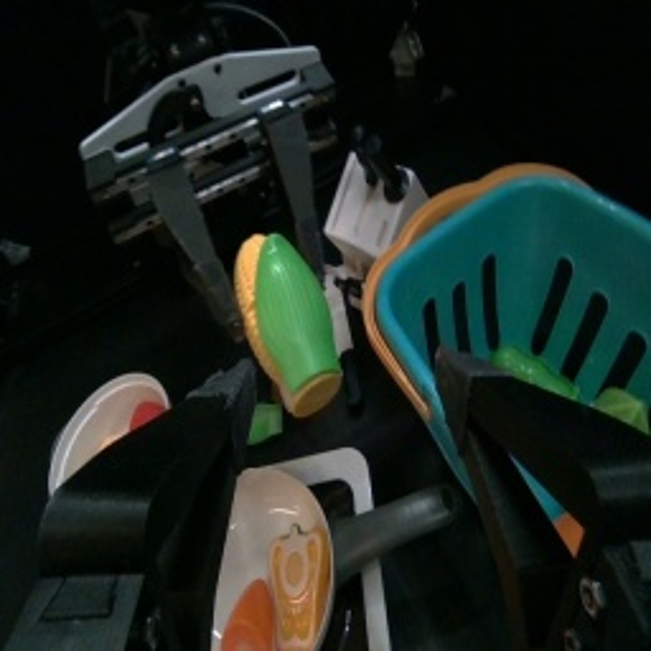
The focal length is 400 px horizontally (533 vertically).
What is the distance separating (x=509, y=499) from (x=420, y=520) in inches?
4.62

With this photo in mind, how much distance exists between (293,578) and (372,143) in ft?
0.634

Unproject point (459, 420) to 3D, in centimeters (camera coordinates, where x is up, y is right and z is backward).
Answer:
(-2.3, 4.3, -12.8)

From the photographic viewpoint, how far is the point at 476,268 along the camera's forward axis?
0.265m

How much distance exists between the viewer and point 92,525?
0.231 ft

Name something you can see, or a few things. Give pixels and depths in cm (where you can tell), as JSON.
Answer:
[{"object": "orange slice", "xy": [298, 583], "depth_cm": 20.9}, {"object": "white bowl", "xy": [102, 433]}, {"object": "green husk", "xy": [296, 326]}]

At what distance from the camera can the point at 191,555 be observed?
105mm

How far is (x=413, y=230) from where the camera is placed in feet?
0.834

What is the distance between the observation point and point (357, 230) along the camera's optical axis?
0.285 metres

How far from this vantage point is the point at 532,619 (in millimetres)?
99

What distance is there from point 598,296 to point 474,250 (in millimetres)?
74

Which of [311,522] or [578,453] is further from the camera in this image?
[311,522]

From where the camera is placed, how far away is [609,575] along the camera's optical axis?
0.228 feet

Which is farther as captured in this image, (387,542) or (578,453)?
(387,542)

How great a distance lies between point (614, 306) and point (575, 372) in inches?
1.86

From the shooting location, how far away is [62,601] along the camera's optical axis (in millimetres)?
68

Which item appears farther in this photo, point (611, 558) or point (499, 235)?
point (499, 235)

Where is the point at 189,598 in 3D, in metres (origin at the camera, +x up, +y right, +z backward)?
(-0.051, -0.034, -0.100)
